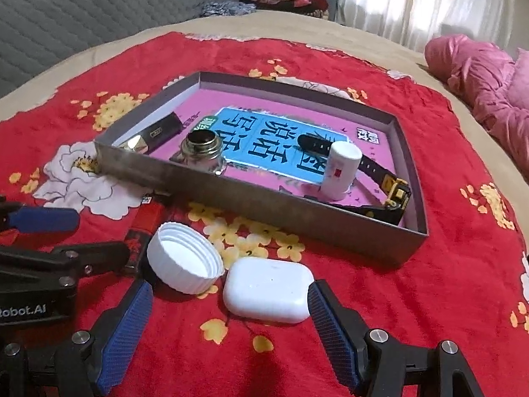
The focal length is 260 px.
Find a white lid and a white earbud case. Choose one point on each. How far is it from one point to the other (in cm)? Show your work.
White lid: pixel (183, 257), depth ≈ 15.6 cm
White earbud case: pixel (269, 289), depth ≈ 15.7 cm
Offset across the image ≈ 5.6 cm
Depth offset = 15.7 − 15.6 = 0.1 cm
Distance = √(offset across the image² + depth offset²) = √(5.6² + 0.1²) = 5.6 cm
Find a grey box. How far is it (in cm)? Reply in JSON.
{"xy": [257, 203], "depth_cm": 19.4}
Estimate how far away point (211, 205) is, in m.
0.218
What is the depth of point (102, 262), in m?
0.132
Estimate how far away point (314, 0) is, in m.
1.506
